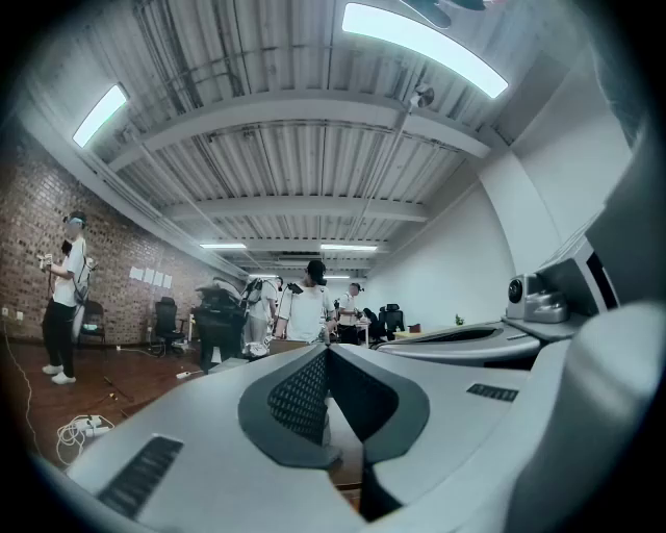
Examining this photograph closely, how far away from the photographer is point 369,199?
226.4 cm

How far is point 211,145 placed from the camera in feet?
4.696

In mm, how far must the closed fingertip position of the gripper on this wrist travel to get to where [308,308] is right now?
1352

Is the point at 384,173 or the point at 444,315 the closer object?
the point at 384,173

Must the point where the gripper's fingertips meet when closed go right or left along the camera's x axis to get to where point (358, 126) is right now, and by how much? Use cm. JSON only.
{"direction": "right", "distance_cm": 31.7}

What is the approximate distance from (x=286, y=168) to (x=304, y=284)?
170.4cm

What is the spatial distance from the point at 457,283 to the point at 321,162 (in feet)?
9.452

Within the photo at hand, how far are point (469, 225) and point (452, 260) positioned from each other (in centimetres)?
68.6

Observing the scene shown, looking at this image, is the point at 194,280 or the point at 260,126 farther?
the point at 194,280

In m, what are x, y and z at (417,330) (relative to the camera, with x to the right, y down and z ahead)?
(1.326, 1.008, 2.076)

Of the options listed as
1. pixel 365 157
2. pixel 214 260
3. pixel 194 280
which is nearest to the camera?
pixel 365 157

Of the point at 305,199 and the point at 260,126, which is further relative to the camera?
the point at 305,199

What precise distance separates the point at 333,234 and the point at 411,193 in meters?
2.140

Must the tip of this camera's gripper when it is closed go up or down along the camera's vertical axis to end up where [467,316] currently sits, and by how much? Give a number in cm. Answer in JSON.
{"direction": "down", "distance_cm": 79.0}

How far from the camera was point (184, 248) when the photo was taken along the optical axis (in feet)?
10.200

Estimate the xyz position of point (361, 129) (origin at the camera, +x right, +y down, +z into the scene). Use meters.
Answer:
(0.365, -1.541, 1.454)

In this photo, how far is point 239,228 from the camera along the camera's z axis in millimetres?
3595

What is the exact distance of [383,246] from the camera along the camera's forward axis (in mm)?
4403

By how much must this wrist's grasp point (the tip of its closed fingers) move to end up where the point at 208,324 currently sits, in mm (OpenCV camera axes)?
(-1148, 518, 1097)

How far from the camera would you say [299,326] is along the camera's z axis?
135.4cm

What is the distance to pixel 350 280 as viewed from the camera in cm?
473.2

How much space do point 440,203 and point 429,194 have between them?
0.967 ft

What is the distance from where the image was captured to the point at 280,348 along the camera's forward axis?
0.713 metres

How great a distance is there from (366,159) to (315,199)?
106.0cm

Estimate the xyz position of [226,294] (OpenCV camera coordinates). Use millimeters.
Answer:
(-912, 268, 1225)

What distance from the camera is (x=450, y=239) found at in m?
2.368

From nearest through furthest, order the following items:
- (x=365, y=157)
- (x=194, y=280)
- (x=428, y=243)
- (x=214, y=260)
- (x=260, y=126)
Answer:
(x=260, y=126) < (x=365, y=157) < (x=428, y=243) < (x=194, y=280) < (x=214, y=260)
